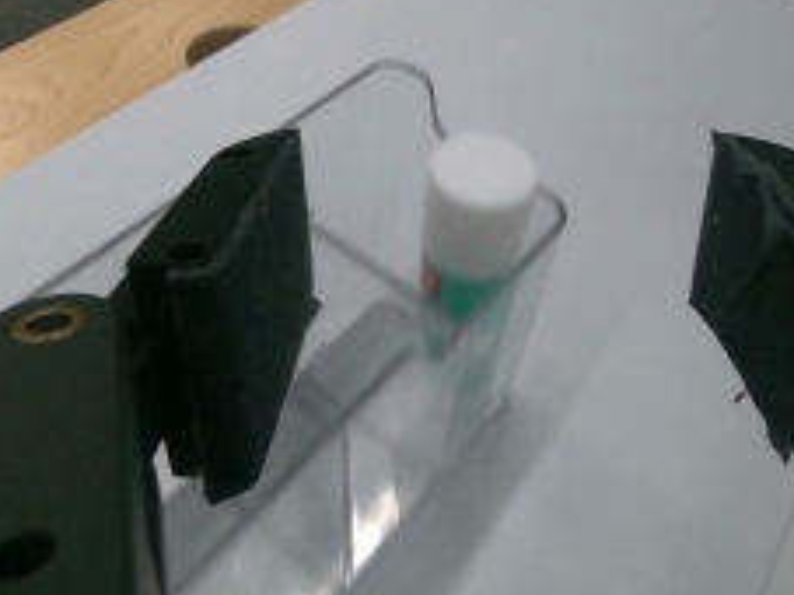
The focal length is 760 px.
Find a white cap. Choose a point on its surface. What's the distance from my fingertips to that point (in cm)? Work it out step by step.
Where the fingertips would meet: at (488, 230), depth ~ 10.8 cm
White cap: at (484, 173), depth ~ 18.5 cm
Forward = object depth - fingertip depth = 18.5 - 10.8 = 7.7 cm
Right of the fingertips ~ 0.2 cm
Down from the fingertips ~ -1.7 cm
Total distance = sqrt(forward**2 + right**2 + down**2) = sqrt(7.7**2 + 0.2**2 + (-1.7)**2) = 7.9 cm
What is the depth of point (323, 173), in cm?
19.1
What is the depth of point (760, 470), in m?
0.241
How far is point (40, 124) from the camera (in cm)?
33.8
